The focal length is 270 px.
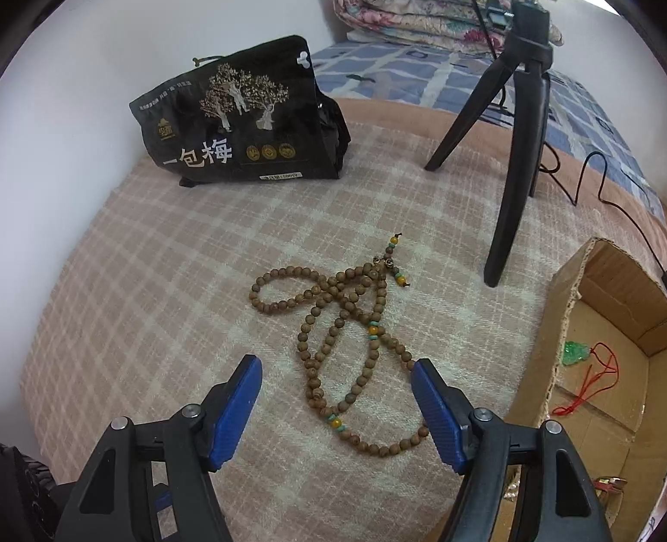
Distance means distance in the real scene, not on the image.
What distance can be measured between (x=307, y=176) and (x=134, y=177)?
371mm

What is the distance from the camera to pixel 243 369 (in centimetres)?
9.8

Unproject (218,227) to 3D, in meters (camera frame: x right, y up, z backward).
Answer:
(-0.115, 0.046, -0.248)

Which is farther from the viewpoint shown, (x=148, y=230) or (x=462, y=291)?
(x=148, y=230)

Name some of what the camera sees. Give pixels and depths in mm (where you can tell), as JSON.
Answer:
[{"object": "brown bead necklace", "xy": [344, 334]}, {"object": "black tripod", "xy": [519, 119], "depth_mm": 112}, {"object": "black printed bag", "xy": [245, 127], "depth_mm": 217}, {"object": "green pendant", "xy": [575, 352]}, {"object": "cardboard box", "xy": [564, 300]}]

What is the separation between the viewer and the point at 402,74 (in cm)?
43.1

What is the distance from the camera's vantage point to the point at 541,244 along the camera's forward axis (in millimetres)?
183

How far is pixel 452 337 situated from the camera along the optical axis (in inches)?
6.29

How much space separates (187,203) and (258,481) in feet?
0.981

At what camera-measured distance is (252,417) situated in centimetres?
15.3

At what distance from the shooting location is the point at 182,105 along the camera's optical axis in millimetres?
201

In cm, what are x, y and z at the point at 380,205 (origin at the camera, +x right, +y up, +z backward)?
(4.1, 5.8, -22.7)

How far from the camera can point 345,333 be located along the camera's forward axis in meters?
0.174

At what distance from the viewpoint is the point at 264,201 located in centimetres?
25.5

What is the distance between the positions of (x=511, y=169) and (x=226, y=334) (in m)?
0.235

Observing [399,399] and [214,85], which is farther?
[214,85]

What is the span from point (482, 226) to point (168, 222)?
1.102 ft

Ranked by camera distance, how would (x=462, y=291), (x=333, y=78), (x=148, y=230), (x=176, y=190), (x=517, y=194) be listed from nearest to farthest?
1. (x=517, y=194)
2. (x=462, y=291)
3. (x=148, y=230)
4. (x=176, y=190)
5. (x=333, y=78)
